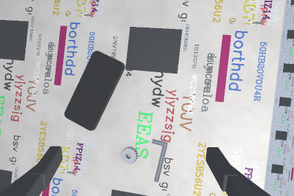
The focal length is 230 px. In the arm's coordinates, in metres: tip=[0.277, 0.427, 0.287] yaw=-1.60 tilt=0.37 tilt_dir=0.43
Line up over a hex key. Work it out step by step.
Hex key: pixel (161, 158)
Spot straight below the gripper: (160, 125)
Offset right in the picture ≈ 0.003 m
Offset up in the picture ≈ -0.061 m
Picture right, in the arm's axes = (cos(yaw), sin(yaw)) = (cos(-1.60), sin(-1.60)) = (-0.029, -1.000)
Picture up, in the arm's axes = (-sin(yaw), cos(yaw)) = (1.000, -0.029)
Move = offset right × picture right + offset up × picture up = 0.003 × (-0.029, -1.000) + (-0.061) × (1.000, -0.029) = (-0.061, -0.001) m
Target = tip + move = (0.277, 0.427) + (-0.061, -0.001) = (0.216, 0.426) m
Distance to move = √((-0.061)² + (-0.001)²) = 0.061 m
Lined up before moving (within 0.02 m)? 0.061 ≥ 0.02, so no
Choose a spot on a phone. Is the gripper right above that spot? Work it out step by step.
Phone: pixel (94, 90)
Spot straight below the gripper: (160, 125)
Offset right in the picture ≈ -0.127 m
Offset up in the picture ≈ 0.065 m
Picture right, in the arm's axes = (cos(yaw), sin(yaw)) = (cos(-1.60), sin(-1.60)) = (-0.029, -1.000)
Picture up, in the arm's axes = (-sin(yaw), cos(yaw)) = (1.000, -0.029)
Move = offset right × picture right + offset up × picture up = -0.127 × (-0.029, -1.000) + 0.065 × (1.000, -0.029) = (0.069, 0.125) m
Target = tip + move = (0.277, 0.427) + (0.069, 0.125) = (0.346, 0.552) m
Distance to move = √(0.069² + 0.125²) = 0.143 m
Lined up (within 0.02 m)? 0.143 ≥ 0.02, so no
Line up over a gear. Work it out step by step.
Gear: pixel (126, 156)
Spot straight below the gripper: (160, 125)
Offset right in the picture ≈ -0.062 m
Offset up in the picture ≈ -0.059 m
Picture right, in the arm's axes = (cos(yaw), sin(yaw)) = (cos(-1.60), sin(-1.60)) = (-0.029, -1.000)
Picture up, in the arm's axes = (-sin(yaw), cos(yaw)) = (1.000, -0.029)
Move = offset right × picture right + offset up × picture up = -0.062 × (-0.029, -1.000) + (-0.059) × (1.000, -0.029) = (-0.057, 0.064) m
Target = tip + move = (0.277, 0.427) + (-0.057, 0.064) = (0.220, 0.491) m
Distance to move = √((-0.057)² + 0.064²) = 0.086 m
Lined up before moving (within 0.02 m)? 0.086 ≥ 0.02, so no
